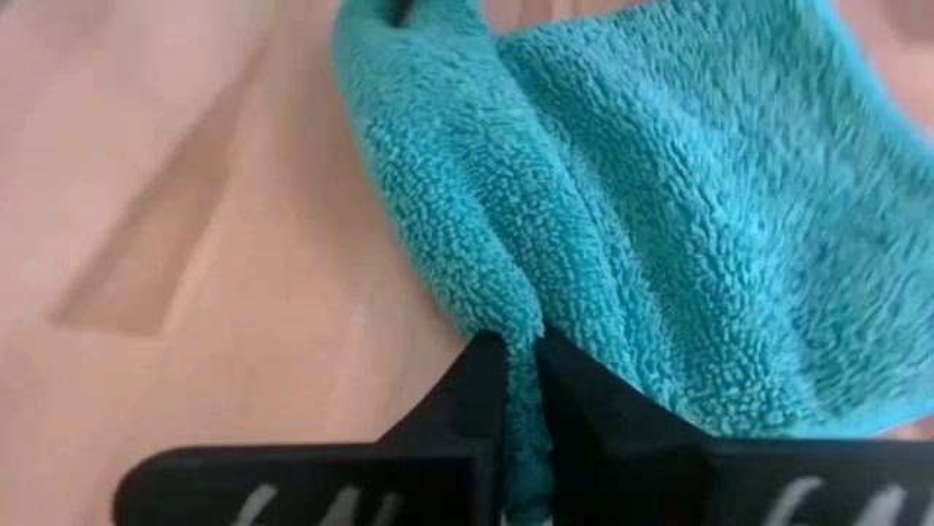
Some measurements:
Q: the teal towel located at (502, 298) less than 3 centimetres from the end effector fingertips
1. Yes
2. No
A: 1
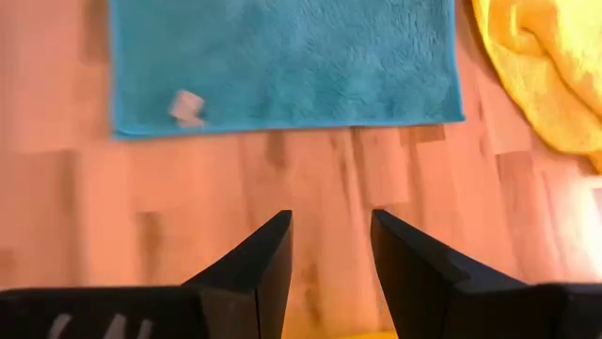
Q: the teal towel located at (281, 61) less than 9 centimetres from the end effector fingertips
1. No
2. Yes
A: 1
